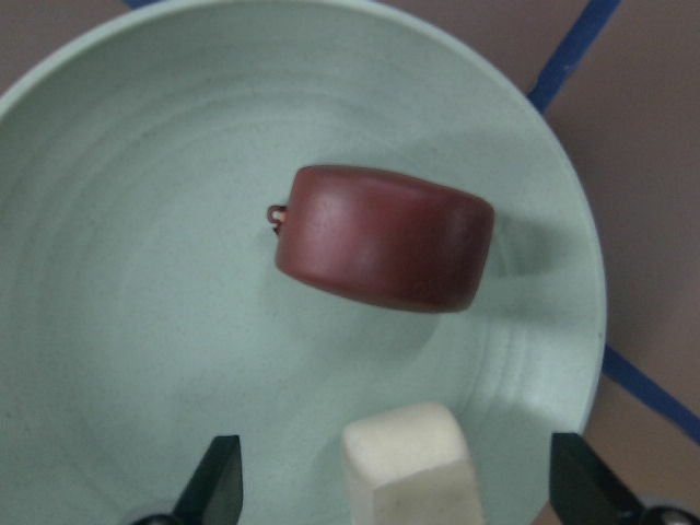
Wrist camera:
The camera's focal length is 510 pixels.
Judging by the image, how wide do you think the brown bun at column 383, row 237 is?
[A] 1.6 cm [B] 7.5 cm [C] 3.5 cm [D] 16.1 cm
Answer: C
Please tell me how long the brown bun at column 383, row 237 is.
[A] 12.4 cm [B] 6.3 cm
Answer: B
closer to camera: the brown bun at column 383, row 237 or the pale green plate?
[A] the brown bun [B] the pale green plate
Answer: A
How far would I have to move to get from the cream bun at column 413, row 464 to the pale green plate at column 121, row 328 in a straight line?
[A] 17.5 cm [B] 9.4 cm [C] 5.0 cm
Answer: B
